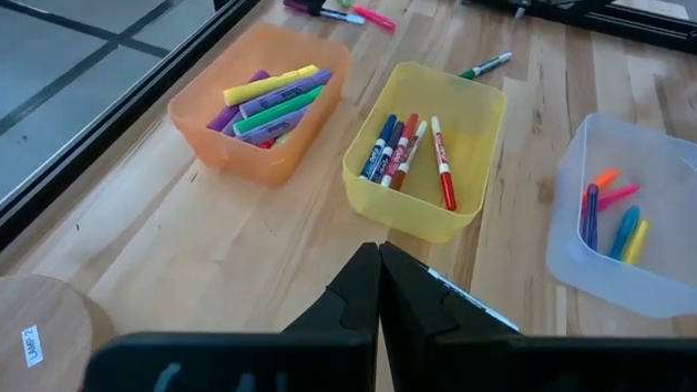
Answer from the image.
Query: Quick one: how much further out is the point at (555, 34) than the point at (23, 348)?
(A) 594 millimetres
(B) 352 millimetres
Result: B
